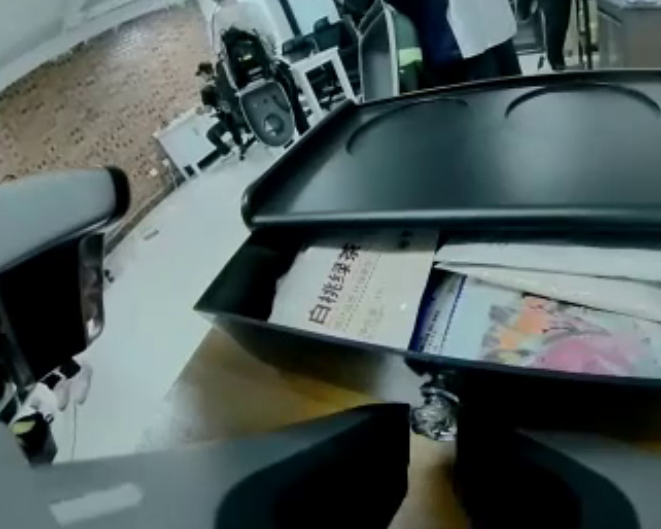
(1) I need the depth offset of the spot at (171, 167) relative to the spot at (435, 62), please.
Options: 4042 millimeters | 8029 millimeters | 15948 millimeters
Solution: 4042 millimeters
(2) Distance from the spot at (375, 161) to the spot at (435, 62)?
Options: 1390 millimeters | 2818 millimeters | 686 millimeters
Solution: 686 millimeters
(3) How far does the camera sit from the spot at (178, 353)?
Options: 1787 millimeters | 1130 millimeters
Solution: 1787 millimeters
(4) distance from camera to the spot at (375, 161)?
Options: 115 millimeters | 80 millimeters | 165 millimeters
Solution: 165 millimeters
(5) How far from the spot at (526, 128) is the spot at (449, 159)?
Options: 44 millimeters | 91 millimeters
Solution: 44 millimeters
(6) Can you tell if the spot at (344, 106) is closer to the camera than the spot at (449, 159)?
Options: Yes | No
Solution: No
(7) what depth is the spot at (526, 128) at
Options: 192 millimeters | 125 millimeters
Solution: 125 millimeters
